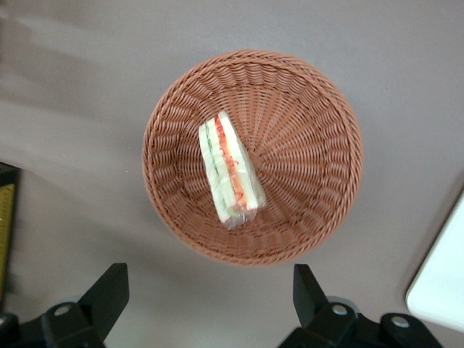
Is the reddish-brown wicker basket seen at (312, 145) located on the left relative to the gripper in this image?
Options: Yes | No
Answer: No
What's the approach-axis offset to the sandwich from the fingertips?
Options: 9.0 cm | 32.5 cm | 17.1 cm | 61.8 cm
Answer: 17.1 cm
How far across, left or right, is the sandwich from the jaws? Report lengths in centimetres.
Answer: Right 1.0 cm.
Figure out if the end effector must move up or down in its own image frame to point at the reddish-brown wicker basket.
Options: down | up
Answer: up
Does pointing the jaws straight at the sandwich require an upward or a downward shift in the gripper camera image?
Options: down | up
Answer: up
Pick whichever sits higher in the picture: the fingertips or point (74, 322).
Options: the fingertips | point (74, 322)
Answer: the fingertips
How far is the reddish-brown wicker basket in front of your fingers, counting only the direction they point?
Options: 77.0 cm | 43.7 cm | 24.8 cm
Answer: 24.8 cm
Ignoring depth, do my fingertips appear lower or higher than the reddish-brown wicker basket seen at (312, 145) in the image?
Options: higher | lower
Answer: lower
